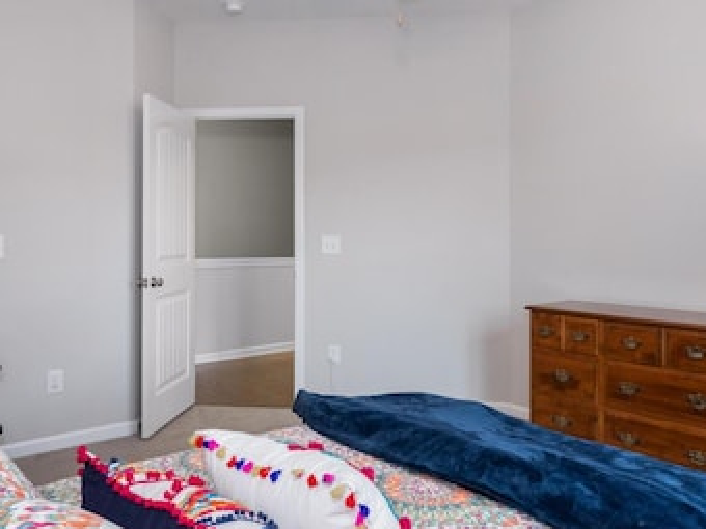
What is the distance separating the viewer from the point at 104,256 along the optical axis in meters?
3.82

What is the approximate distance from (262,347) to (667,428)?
4.27m

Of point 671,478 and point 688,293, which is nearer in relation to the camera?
point 671,478

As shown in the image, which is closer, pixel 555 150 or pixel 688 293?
pixel 688 293

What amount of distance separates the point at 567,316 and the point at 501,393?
107 cm

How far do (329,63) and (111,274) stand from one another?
191 centimetres

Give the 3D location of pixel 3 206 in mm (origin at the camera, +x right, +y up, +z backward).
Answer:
(-1798, 307, -3465)

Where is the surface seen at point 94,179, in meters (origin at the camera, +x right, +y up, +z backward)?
(-1.45, 0.48, -3.75)

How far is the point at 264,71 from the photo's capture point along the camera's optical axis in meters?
4.37

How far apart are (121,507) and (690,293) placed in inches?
123

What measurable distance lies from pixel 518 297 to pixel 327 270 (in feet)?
4.07

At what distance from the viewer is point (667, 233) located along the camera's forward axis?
3.48 metres

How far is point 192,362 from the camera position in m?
4.53

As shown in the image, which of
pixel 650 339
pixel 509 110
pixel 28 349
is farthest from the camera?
pixel 509 110

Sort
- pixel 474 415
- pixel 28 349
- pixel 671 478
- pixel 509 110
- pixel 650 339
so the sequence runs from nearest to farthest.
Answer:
pixel 671 478 < pixel 474 415 < pixel 650 339 < pixel 28 349 < pixel 509 110

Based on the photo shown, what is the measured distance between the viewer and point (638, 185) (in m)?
3.60

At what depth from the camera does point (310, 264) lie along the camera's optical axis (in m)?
4.43

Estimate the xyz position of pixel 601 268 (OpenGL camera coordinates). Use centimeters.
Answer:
(141, -2, -380)

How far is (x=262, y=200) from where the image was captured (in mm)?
6686

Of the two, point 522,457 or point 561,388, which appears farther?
point 561,388

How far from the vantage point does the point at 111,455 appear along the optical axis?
358 centimetres

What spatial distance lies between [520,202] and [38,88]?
9.40 ft

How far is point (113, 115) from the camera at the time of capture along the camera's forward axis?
3785mm
